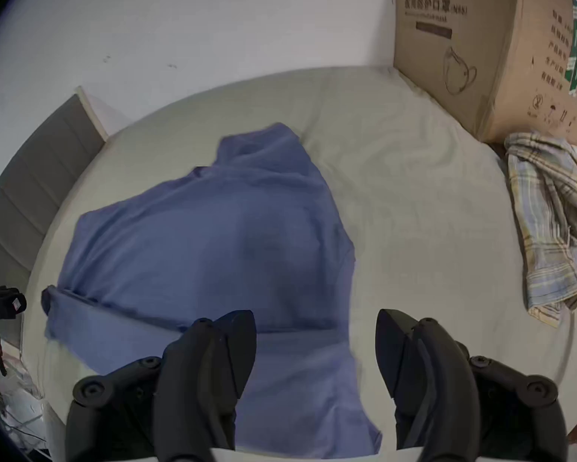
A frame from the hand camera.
**Question:** For this image, determine the depth of point (334, 395).
**Answer:** Approx. 6.0 inches

**Question:** Please give distance of point (381, 270) from point (334, 395).
**Answer:** Approx. 5.4 inches

**Question:** How far apart are point (378, 86) and point (335, 330) in real space, point to point?
**Answer:** Approx. 25.2 inches

**Question:** Find the distance between point (358, 315) and the camera.
**Answer:** Approx. 7.5 inches

